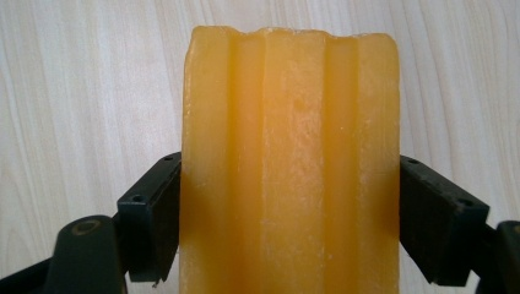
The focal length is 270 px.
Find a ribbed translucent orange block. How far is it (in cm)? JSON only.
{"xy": [290, 181], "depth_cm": 7.7}
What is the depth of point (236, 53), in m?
0.08
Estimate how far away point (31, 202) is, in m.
0.18
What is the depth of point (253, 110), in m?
0.08
